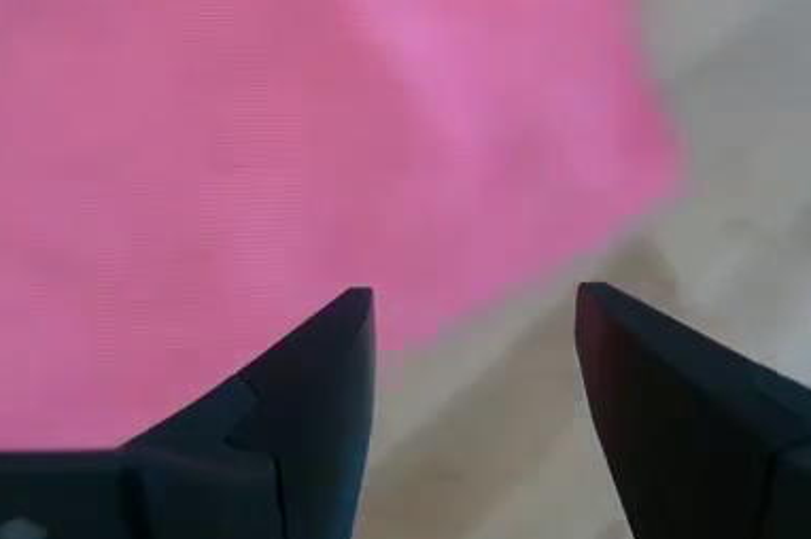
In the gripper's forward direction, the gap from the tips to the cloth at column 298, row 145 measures 16.8 cm.
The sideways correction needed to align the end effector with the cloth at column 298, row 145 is 5.5 cm left.
